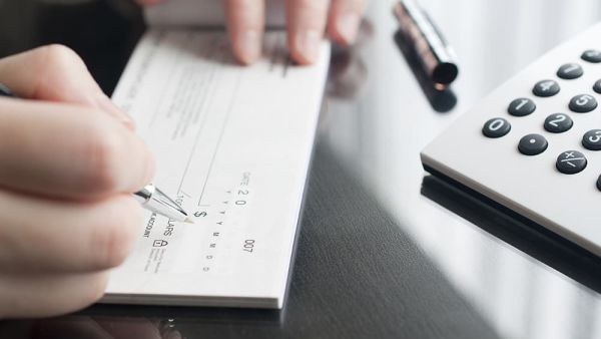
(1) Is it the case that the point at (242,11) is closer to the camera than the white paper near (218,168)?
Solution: No.
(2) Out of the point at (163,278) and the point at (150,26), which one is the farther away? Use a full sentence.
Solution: Of the point at (163,278) and the point at (150,26), the more distant from the viewpoint is the point at (150,26).
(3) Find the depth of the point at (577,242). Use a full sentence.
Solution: Relative to the camera, the point at (577,242) sits at a depth of 390 millimeters.
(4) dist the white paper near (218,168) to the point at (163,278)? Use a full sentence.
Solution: Measured point to point, the white paper near (218,168) and the point at (163,278) are 64 millimeters apart.
